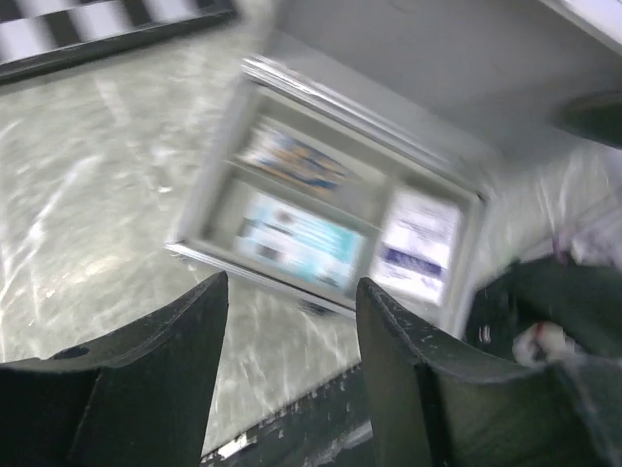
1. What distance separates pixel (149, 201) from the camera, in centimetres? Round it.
around 39 centimetres
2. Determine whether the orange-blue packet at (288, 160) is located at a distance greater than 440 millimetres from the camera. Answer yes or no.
no
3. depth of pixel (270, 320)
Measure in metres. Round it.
around 0.41 metres
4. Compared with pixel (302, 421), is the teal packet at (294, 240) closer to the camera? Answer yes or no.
yes
